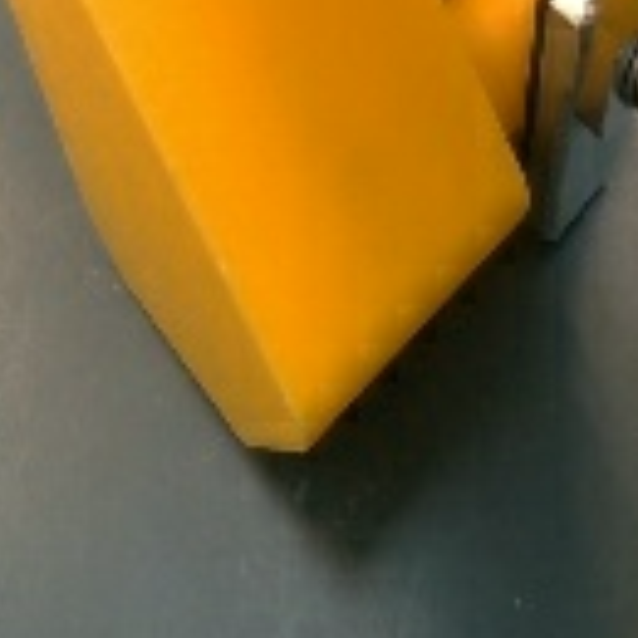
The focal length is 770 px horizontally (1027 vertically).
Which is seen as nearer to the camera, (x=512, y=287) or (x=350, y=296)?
(x=350, y=296)

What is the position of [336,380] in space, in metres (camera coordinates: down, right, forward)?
(0.006, 0.003, 0.108)

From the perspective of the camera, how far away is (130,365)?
13.7cm

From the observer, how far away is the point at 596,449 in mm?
118

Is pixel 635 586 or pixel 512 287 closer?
pixel 635 586

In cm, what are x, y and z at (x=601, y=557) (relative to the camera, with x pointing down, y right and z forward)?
(2.7, 4.2, 11.1)

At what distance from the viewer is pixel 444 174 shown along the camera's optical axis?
0.369 ft

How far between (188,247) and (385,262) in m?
0.028

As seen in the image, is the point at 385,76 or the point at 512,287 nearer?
the point at 385,76

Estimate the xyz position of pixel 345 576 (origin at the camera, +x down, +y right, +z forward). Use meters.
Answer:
(0.028, 0.004, 0.117)

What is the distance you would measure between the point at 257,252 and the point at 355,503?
0.035 meters

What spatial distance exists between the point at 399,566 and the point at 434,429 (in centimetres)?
1.7

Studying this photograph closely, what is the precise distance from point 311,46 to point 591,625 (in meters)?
0.074

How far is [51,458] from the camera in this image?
5.21 inches

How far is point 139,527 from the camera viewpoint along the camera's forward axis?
12.5 cm

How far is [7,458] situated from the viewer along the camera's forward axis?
0.134 metres

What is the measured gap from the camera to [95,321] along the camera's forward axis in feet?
0.464

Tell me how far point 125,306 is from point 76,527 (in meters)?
0.030

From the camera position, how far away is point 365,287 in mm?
109

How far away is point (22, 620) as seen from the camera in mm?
123

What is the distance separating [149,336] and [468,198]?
0.059 meters
